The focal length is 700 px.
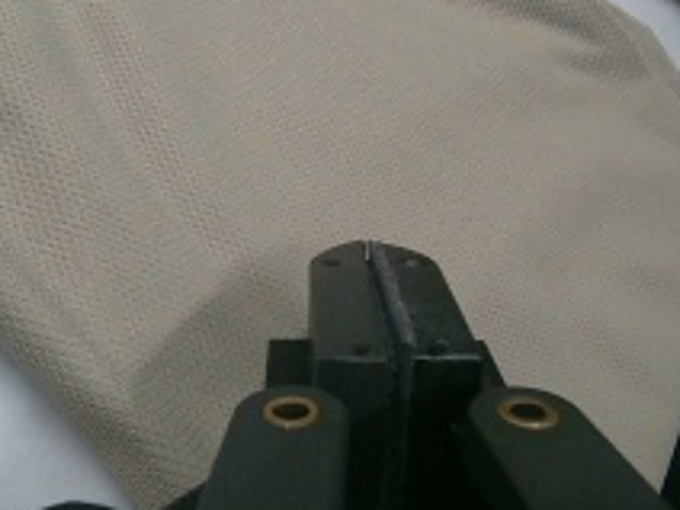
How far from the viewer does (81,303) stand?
100 mm

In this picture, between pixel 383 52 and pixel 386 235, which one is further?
pixel 383 52

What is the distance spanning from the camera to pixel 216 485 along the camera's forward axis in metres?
0.06

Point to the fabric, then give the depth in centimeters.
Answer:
(258,104), 13.4 centimeters

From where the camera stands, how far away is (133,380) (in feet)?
0.32

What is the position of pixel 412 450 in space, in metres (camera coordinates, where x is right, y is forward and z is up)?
(0.008, 0.078, -0.022)

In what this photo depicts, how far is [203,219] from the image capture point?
116mm

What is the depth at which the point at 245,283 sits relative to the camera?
11.3 centimetres

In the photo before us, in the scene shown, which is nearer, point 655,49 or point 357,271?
point 357,271

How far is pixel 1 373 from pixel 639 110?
159mm

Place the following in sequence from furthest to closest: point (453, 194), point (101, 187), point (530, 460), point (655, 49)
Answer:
1. point (655, 49)
2. point (453, 194)
3. point (101, 187)
4. point (530, 460)

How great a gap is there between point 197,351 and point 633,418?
7.5 centimetres

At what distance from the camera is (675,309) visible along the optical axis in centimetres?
15.0

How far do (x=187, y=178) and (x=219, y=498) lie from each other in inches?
2.82

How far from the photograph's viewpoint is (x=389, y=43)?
16.0 centimetres

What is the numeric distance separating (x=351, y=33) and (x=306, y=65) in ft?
0.06

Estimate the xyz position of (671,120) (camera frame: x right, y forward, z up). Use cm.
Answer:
(8.4, 18.4, 3.4)

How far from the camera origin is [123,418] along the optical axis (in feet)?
0.30
